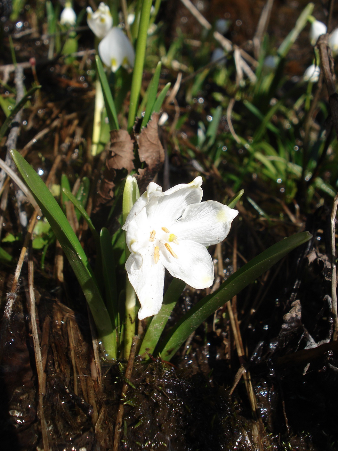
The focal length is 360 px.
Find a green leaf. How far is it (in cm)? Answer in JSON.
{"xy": [70, 253], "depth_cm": 9.4}
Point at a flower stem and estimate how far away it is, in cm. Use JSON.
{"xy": [129, 318], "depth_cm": 10.6}
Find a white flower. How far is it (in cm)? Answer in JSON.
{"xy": [172, 240], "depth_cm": 9.3}
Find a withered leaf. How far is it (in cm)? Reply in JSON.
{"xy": [149, 152], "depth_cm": 12.0}
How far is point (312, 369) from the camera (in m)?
0.10
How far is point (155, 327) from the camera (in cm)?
11.0
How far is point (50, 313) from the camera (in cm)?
11.2
